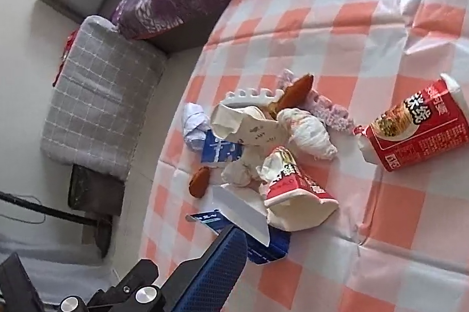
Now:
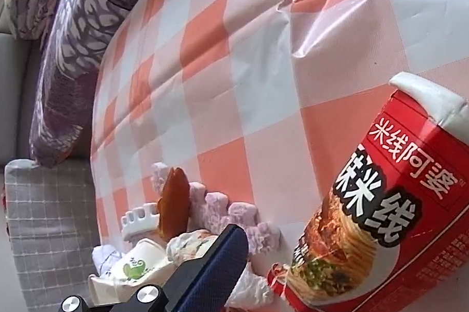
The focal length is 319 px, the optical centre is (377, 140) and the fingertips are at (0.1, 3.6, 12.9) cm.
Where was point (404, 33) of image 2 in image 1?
[454, 63]
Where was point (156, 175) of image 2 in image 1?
[284, 75]
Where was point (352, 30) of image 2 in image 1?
[434, 52]
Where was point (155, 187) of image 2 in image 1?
[279, 81]
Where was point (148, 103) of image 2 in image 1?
[296, 34]
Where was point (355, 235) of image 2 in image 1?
[406, 114]
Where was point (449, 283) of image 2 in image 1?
[426, 166]
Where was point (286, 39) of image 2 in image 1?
[403, 42]
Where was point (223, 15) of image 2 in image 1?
[371, 13]
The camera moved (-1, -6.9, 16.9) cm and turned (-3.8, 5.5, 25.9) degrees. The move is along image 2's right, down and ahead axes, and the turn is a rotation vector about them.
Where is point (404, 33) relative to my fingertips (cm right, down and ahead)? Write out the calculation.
In image 1: (454, 63)
Lens distortion: too large to triangulate
Depth ≈ 14.1 cm
Right of the camera ≈ 1.2 cm
Down from the camera ≈ -4.9 cm
Offset = (right, down, depth) − fingertips = (1.2, -4.9, 14.1) − (0.1, 3.6, 12.9) = (1.1, -8.5, 1.2) cm
Between the fingers? no
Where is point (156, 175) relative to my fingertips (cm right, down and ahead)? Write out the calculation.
In image 1: (284, 75)
Lens distortion: too large to triangulate
Depth ≈ 21.5 cm
Right of the camera ≈ -18.3 cm
Down from the camera ≈ 2.9 cm
Offset = (right, down, depth) − fingertips = (-18.3, 2.9, 21.5) − (0.1, 3.6, 12.9) = (-18.4, -0.7, 8.6) cm
Between the fingers? no
